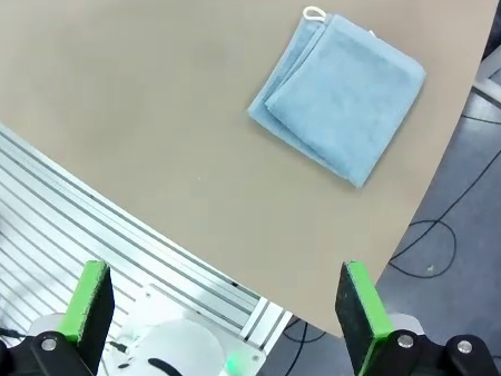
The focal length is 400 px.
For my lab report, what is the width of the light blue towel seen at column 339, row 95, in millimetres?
Approx. 178 mm
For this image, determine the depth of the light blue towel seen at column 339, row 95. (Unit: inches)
Approx. 19.8 in
